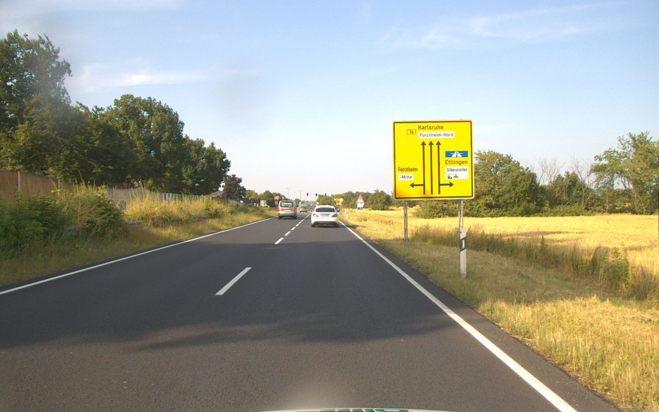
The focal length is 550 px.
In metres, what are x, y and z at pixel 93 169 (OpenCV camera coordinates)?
(-26.80, -3.57, 61.53)

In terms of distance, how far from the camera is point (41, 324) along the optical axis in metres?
7.02

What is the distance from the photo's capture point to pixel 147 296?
355 inches

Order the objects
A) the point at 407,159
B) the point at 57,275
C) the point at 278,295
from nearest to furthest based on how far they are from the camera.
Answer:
the point at 278,295 < the point at 57,275 < the point at 407,159

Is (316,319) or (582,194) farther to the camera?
(582,194)

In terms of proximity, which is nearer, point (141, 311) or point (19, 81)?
point (141, 311)

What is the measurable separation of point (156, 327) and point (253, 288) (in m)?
3.08

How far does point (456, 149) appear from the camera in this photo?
78.5ft

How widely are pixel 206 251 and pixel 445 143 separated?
1148 centimetres

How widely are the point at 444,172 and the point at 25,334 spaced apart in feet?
64.0

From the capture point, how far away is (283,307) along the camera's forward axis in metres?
8.25

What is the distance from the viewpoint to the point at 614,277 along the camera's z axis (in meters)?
13.0

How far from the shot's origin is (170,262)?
14.4 meters

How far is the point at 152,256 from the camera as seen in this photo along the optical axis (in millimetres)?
15934

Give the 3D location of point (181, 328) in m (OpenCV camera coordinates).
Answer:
(-1.87, 1.45, 6.72)

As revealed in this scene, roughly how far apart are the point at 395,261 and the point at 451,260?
1.52m

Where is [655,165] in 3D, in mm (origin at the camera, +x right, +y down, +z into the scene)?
(40600, -4522, 70150)

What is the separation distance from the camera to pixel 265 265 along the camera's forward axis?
13.5 metres

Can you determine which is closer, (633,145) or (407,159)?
(407,159)

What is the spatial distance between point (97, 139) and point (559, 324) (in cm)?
6096

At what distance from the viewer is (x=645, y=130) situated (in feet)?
239

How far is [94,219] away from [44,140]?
33596 millimetres

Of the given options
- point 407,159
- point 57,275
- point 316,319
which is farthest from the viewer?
point 407,159
